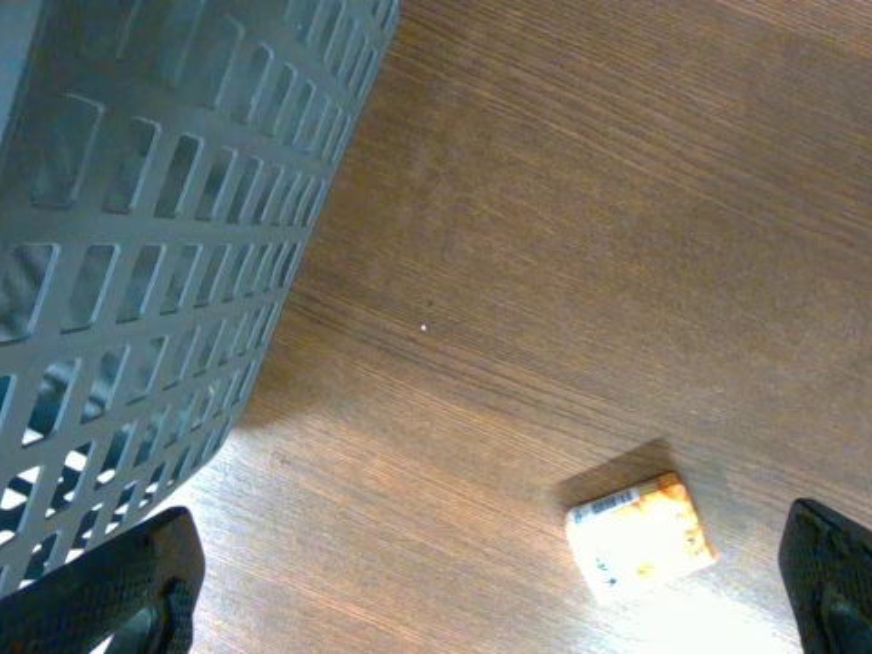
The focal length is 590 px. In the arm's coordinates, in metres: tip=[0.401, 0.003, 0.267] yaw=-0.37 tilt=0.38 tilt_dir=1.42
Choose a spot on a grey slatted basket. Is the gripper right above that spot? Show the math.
Grey slatted basket: pixel (133, 124)
Spot straight below the gripper: (532, 347)
Gap right in the image ~ -0.100 m
Gap up in the image ~ 0.081 m
Image right, in the arm's axes = (cos(yaw), sin(yaw)) = (cos(-0.37), sin(-0.37)) = (0.932, -0.362)
Image up, in the arm's axes = (-sin(yaw), cos(yaw)) = (0.362, 0.932)
Move = gap right * image right + gap up * image up = -0.100 * (0.932, -0.362) + 0.081 * (0.362, 0.932) = (-0.064, 0.112) m
New position = tip + move = (0.401, 0.003) + (-0.064, 0.112) = (0.337, 0.115) m
Distance to move = sqrt((-0.064)**2 + 0.112**2) = 0.129 m
Lined up (within 0.02 m)? 0.129 >= 0.02, so no
